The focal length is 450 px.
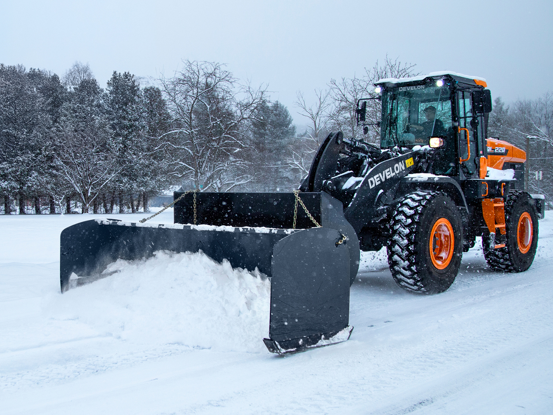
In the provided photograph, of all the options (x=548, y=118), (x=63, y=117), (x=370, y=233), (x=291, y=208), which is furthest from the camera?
(x=548, y=118)

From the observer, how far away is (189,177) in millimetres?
18183

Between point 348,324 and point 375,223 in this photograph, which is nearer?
point 348,324

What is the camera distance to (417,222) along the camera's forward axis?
188 inches

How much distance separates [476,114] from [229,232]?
13.3 ft

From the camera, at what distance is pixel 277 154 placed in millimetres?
38126

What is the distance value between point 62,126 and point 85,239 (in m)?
28.1

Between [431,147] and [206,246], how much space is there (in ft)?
10.8

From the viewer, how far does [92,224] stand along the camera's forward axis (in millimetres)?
4828

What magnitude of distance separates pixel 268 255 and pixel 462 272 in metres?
4.01

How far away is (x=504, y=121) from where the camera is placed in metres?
42.8

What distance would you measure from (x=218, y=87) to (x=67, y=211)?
20.6 metres

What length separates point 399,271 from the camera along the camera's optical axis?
4844mm

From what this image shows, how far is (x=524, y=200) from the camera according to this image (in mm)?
7019

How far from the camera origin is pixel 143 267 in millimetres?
4379

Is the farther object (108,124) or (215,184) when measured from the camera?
(108,124)

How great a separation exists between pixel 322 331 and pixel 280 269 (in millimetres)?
619

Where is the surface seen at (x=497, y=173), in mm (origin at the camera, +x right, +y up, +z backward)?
(3501, 547, -7099)

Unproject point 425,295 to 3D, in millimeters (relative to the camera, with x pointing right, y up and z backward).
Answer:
(1677, -998, -5045)

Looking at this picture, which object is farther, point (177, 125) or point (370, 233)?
point (177, 125)

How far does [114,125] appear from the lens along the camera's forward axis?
1254 inches

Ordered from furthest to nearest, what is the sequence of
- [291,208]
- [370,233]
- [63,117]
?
[63,117], [370,233], [291,208]

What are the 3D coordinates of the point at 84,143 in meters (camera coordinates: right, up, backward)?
(-11.72, 3.90, -27.14)
